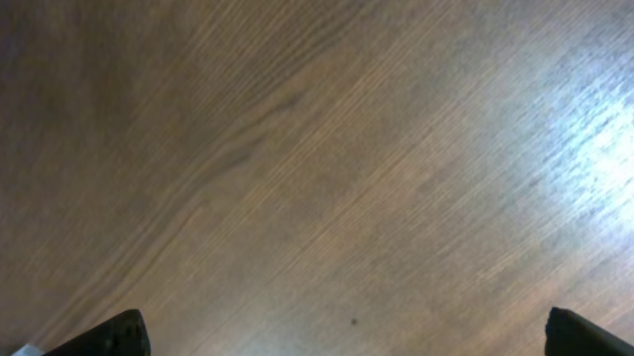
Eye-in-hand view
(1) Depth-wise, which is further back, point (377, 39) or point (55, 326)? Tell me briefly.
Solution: Point (55, 326).
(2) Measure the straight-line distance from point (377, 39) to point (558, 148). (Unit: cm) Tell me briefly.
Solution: Around 13.7 cm, point to point.
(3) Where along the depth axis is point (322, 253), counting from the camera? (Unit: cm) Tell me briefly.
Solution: 28.8 cm.
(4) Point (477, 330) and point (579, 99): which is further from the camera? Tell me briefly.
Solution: I think point (477, 330).
